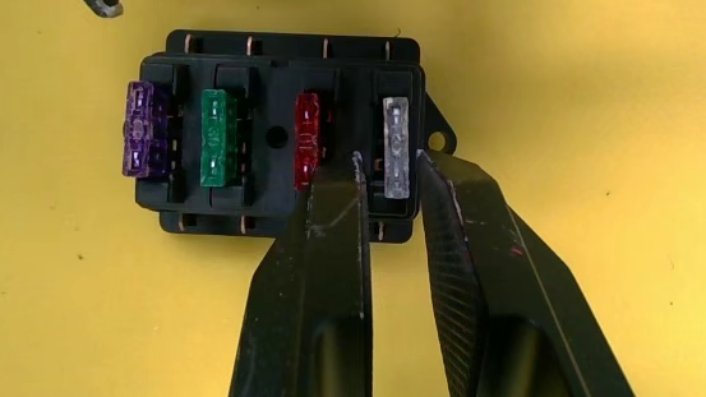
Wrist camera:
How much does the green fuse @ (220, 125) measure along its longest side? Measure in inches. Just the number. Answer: 0.8
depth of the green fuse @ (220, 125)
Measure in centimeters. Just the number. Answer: 11.2
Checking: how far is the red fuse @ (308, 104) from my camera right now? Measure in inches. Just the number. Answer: 4.4
